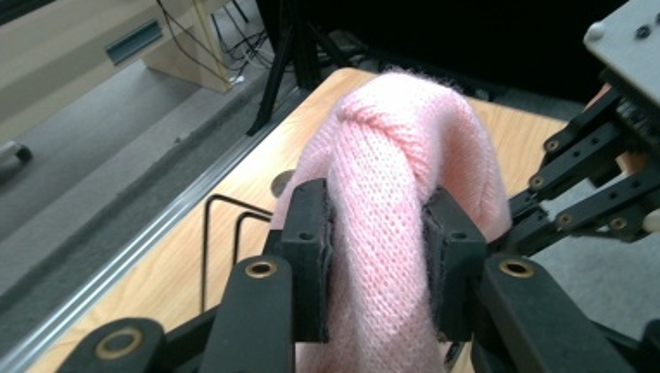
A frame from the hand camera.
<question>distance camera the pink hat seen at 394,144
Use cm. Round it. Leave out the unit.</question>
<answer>9</answer>
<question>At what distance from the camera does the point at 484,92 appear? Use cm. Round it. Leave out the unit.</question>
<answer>140</answer>
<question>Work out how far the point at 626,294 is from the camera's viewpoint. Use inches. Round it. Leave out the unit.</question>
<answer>13</answer>
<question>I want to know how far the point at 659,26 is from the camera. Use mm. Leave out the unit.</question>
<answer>141</answer>
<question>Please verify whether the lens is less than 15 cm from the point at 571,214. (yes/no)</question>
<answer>No.</answer>
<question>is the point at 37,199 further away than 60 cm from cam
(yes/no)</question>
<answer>Yes.</answer>
